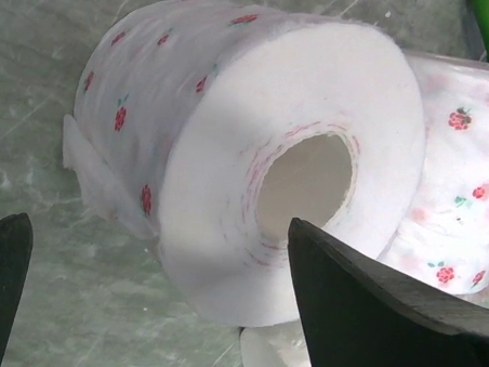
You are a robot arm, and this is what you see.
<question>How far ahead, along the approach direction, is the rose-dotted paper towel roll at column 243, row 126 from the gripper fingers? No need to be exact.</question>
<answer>0.02 m</answer>
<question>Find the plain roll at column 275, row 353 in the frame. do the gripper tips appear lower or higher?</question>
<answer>higher</answer>
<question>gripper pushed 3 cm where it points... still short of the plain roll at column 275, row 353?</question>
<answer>no</answer>
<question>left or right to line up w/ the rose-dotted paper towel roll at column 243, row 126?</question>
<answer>right</answer>
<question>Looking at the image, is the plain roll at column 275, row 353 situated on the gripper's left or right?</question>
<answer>right</answer>
